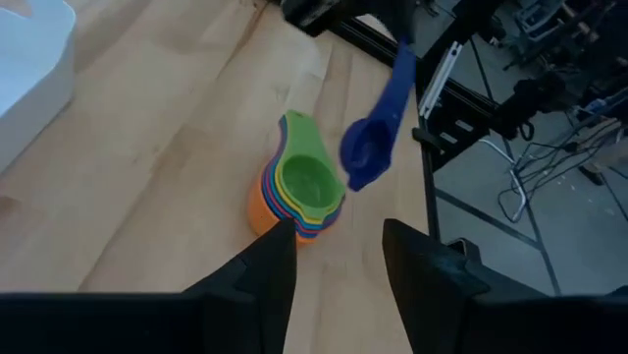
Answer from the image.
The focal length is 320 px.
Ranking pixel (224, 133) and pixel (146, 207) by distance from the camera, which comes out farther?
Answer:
pixel (224, 133)
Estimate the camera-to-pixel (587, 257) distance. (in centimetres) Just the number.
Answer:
243.4
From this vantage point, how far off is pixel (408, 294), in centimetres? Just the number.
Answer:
8.5
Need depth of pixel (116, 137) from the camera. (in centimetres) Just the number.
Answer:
28.7
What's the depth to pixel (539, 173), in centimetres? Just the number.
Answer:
249.6
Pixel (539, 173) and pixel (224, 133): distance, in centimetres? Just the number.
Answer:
284.5
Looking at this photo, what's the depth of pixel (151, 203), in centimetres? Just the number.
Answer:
26.8
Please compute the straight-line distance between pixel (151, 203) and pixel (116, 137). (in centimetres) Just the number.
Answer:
7.5
